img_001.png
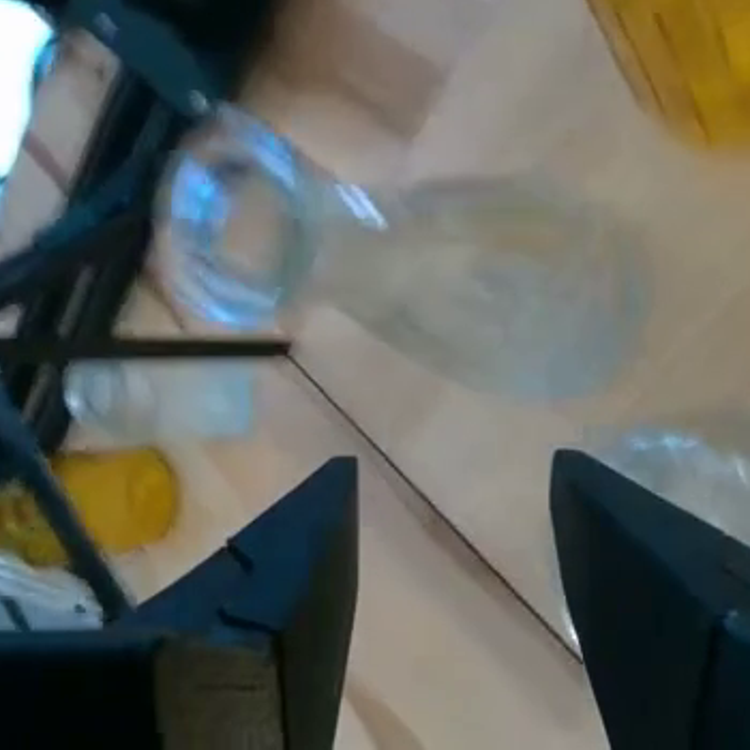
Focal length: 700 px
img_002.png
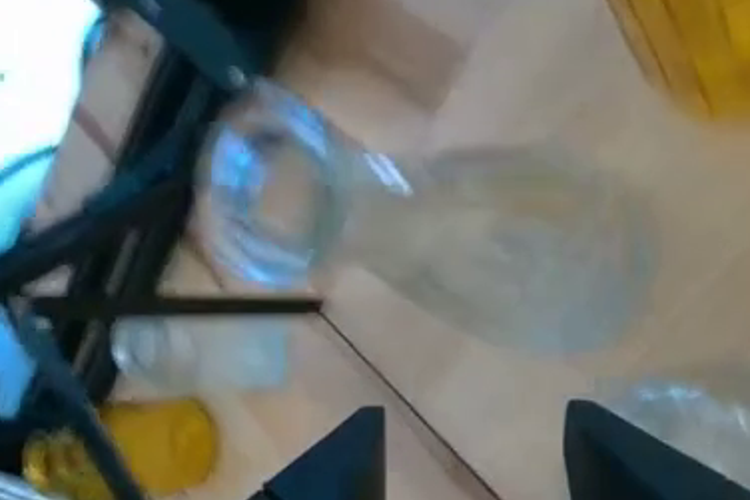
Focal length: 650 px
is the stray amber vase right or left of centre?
right
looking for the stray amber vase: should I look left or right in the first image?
right
